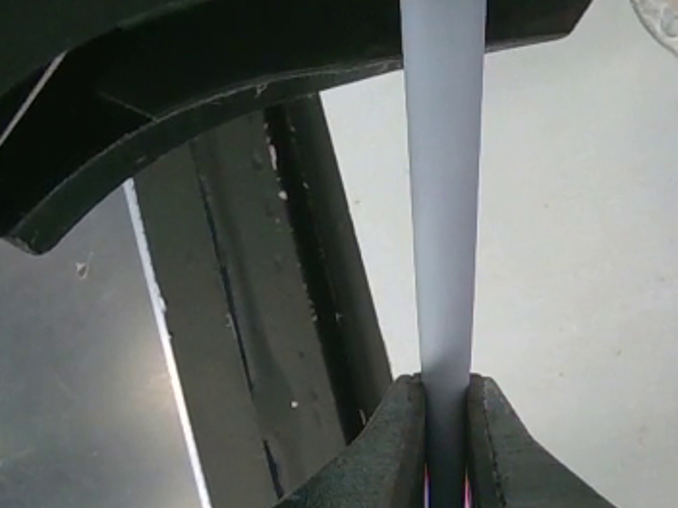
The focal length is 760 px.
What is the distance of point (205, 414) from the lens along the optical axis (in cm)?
51.7

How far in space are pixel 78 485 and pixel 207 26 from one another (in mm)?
524

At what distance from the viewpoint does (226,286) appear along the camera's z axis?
1.660ft

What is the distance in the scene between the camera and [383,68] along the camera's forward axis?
0.497 ft

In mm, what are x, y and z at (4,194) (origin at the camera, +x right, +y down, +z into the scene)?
(-58, -10, 143)

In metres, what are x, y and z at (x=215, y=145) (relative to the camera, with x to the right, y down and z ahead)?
(-0.077, -0.069, 0.508)

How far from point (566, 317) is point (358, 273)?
0.13m

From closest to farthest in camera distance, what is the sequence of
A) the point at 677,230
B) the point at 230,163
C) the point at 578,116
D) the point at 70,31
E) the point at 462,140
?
the point at 70,31
the point at 462,140
the point at 677,230
the point at 578,116
the point at 230,163

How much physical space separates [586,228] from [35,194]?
29.3 cm

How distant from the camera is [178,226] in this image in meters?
0.53

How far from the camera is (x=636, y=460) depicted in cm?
36.0

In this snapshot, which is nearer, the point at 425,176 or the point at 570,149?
the point at 425,176

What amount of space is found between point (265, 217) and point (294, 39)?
1.123 feet

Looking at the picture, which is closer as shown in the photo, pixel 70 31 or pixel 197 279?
pixel 70 31

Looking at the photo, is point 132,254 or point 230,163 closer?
point 230,163

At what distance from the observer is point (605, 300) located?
0.37 m

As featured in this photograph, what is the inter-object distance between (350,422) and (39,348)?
281 millimetres

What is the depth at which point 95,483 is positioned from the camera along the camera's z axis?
0.58 m

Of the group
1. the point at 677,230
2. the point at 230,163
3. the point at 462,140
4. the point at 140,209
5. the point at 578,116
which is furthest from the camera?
the point at 140,209

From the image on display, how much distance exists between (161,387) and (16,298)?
6.42 inches

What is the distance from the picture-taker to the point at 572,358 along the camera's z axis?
38.0 cm

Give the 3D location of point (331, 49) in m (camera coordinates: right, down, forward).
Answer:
(-0.001, -0.038, 0.146)

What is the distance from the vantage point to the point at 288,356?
0.48 m
